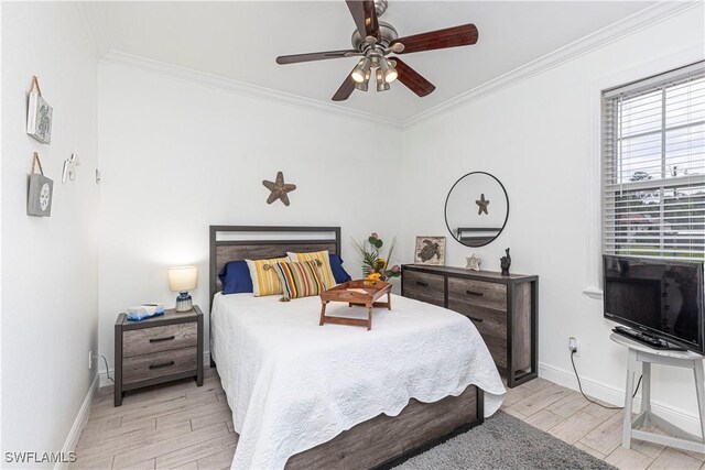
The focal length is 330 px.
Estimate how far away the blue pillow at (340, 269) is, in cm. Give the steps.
Opposite edges: (334, 253), (344, 282)
Real size ≈ 33.7 cm
Size in pixels = √((344 - 334)² + (282 - 253)²) = 31 px
Distance from the camera = focal length × real size / size in pixels = 330 × 33.7 / 31 = 358.7 cm
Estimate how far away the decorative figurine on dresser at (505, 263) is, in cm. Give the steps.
Opposite edges: (505, 248), (505, 275)
Real size ≈ 25.7 cm
Size in pixels = 275 - 248 = 27 px
Distance from the camera = focal length × real size / size in pixels = 330 × 25.7 / 27 = 314.1 cm
